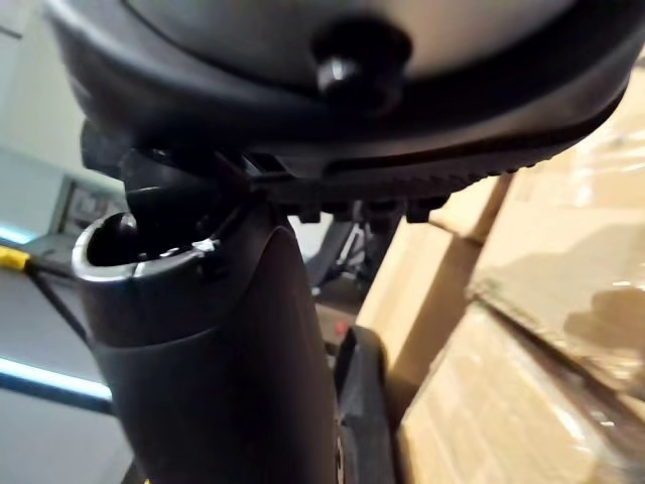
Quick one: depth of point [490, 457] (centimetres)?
18.0 centimetres

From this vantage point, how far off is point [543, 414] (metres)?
0.161 metres

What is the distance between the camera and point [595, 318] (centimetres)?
16.0 centimetres

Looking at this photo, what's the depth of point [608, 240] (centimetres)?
16.8 centimetres

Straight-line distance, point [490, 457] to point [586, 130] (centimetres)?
19.3 centimetres

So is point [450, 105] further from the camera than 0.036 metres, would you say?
yes

